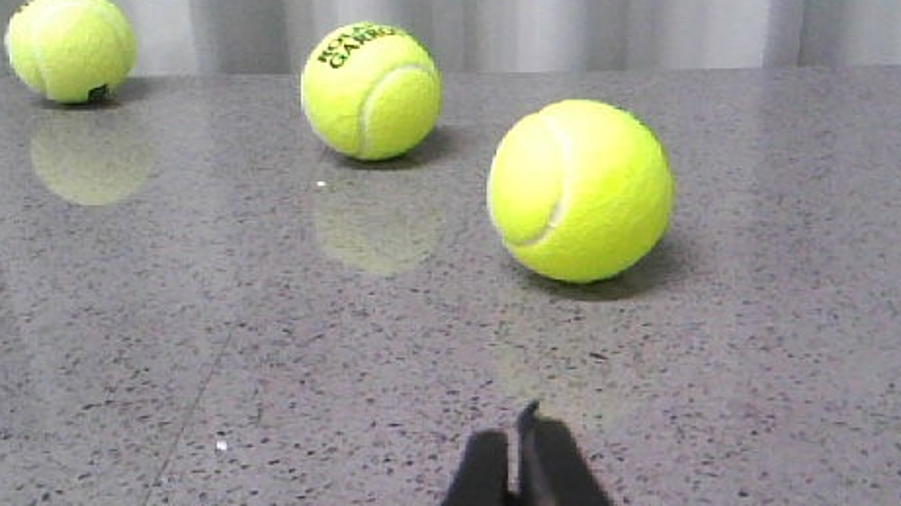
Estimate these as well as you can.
The true width of the plain ball is 0.066 meters.
The distance from the camera to the plain ball comes out to 0.322 meters.
